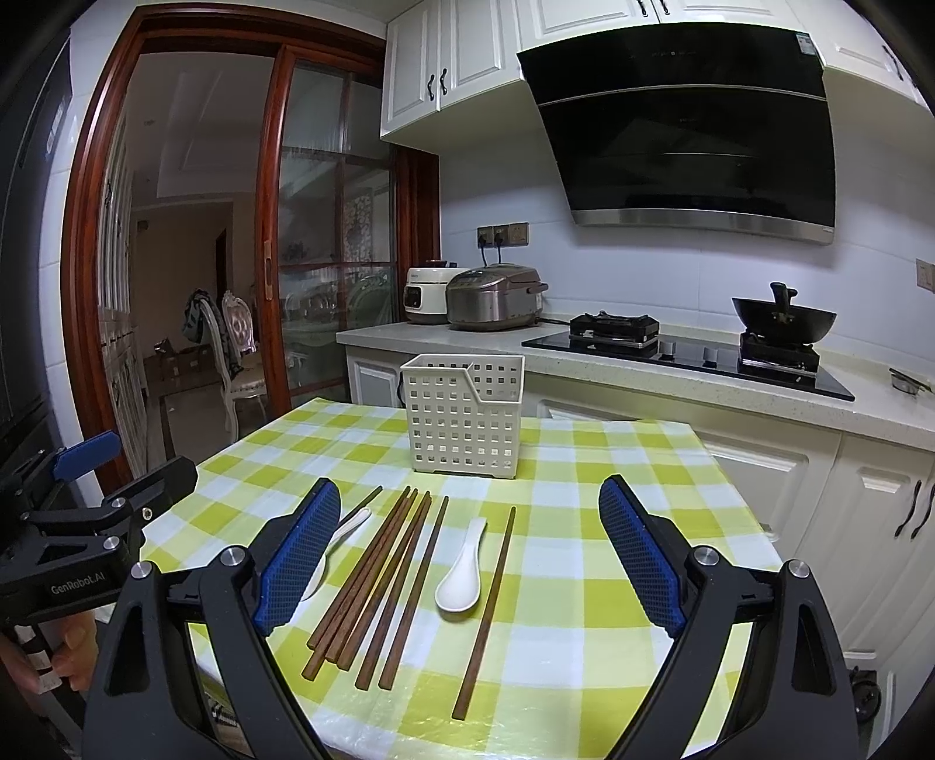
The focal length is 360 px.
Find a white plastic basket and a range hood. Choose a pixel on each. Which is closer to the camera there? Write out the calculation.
White plastic basket: pixel (462, 399), depth ≈ 44.1 cm
Range hood: pixel (673, 125), depth ≈ 68.8 cm
Depths: 44.1 < 68.8
Answer: white plastic basket
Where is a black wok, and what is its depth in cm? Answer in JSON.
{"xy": [764, 315], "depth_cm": 60.2}
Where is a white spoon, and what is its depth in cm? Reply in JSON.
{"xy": [459, 589], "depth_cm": 26.5}
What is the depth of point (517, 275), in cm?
113.6
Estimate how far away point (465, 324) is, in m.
1.160
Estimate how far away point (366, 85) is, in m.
1.246
